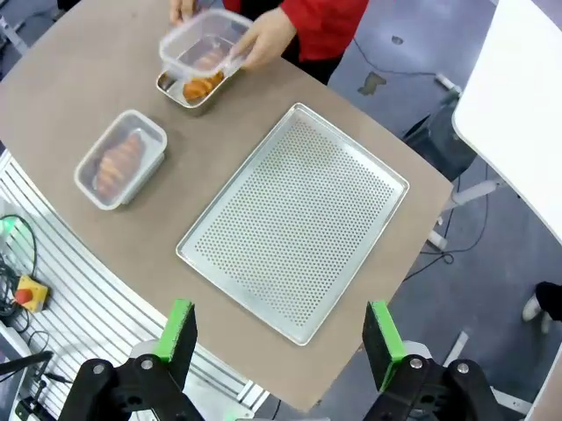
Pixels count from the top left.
Between the spot at [347, 391] and the spot at [288, 186], what's closest to the camera?
The spot at [288, 186], it seems.
Checking: how far is the spot at [240, 396] from my camera right now (inches)? A rough figure will do.
I'd estimate 26 inches.
Give me the depth of the spot at [88, 143]. Report lengths in inches. A rough figure will do.
Approximately 24 inches.
Nearer to camera: the spot at [420, 212], or the spot at [512, 194]?
The spot at [420, 212] is the nearer one.
At what distance from the camera does the spot at [80, 146] appear (inches)? A rough figure will do.
Maybe 24 inches.
what's the real distance the spot at [420, 212] to the spot at [347, 391]
Report lengths in inches. A rough figure will do.
Estimated: 47 inches.
